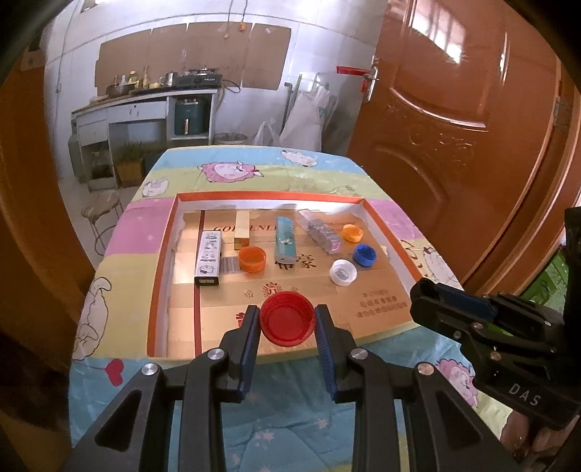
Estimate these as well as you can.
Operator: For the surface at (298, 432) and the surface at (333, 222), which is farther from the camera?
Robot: the surface at (333, 222)
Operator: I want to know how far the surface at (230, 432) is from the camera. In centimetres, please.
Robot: ~12.7 cm
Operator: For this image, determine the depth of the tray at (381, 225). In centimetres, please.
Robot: ~32.1 cm
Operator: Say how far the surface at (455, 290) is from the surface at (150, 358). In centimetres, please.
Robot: ~23.2 cm
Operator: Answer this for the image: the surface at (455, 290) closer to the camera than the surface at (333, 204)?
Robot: yes
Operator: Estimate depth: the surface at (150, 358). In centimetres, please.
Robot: ~12.7 cm
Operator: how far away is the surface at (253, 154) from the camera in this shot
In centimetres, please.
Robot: ~50.7 cm
